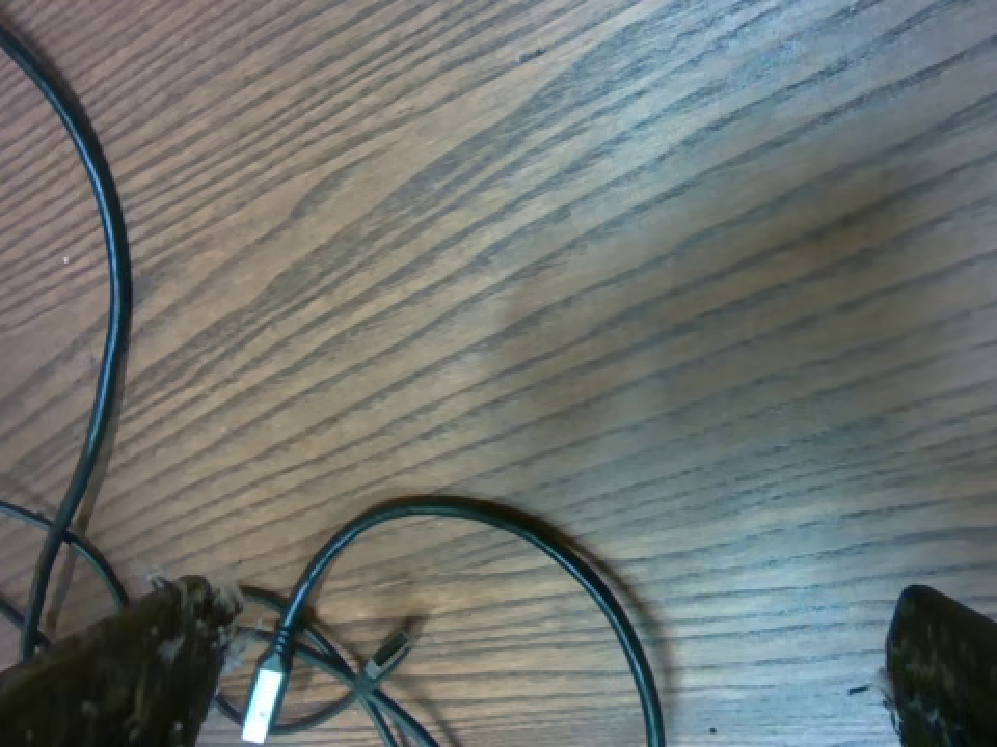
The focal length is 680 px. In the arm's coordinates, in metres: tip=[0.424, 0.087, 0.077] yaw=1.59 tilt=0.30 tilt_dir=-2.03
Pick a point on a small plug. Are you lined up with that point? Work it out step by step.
Small plug: at (273, 665)
Where the gripper would land: (652, 416)
Gap right in the picture ≈ -0.119 m
Gap up in the picture ≈ -0.096 m
Picture right, in the arm's axes = (cos(yaw), sin(yaw)) = (cos(1.59), sin(1.59)) = (-0.019, 1.000)
Picture up, in the arm's axes = (-sin(yaw), cos(yaw)) = (-1.000, -0.019)
Move = gap right * picture right + gap up * picture up = -0.119 * (-0.019, 1.000) + (-0.096) * (-1.000, -0.019) = (0.098, -0.117) m
New position = tip + move = (0.424, 0.087) + (0.098, -0.117) = (0.522, -0.030) m
Length of the move = sqrt(0.098^2 + (-0.117)^2) = 0.153 m
Lined up (within 0.02 m)? 0.153 >= 0.02, so no
